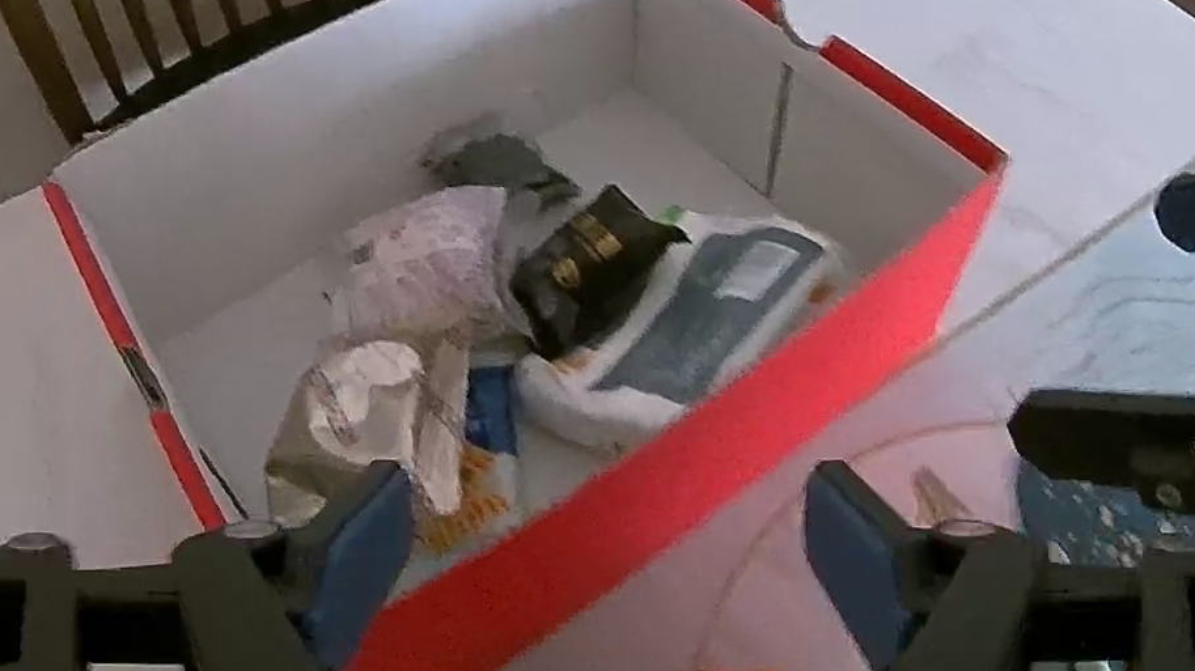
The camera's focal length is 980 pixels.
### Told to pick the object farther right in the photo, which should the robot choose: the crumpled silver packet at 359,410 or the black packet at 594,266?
The black packet

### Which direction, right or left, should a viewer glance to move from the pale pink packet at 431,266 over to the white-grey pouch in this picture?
Right

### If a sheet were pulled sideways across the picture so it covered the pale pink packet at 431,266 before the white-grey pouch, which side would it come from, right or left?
Left

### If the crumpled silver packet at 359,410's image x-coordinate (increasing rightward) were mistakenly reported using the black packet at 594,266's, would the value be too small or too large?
Too large

